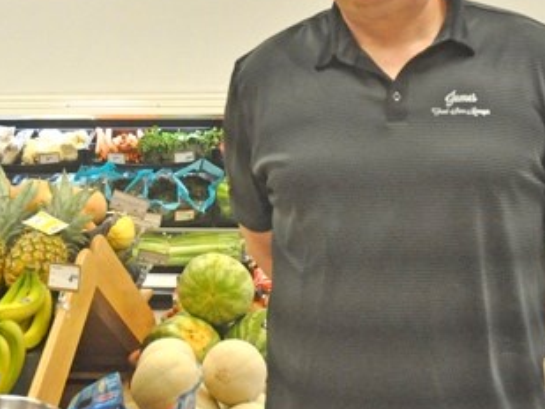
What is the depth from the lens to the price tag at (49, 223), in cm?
279.3
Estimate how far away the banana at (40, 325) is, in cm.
262.9
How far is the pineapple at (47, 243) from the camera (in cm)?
277.9
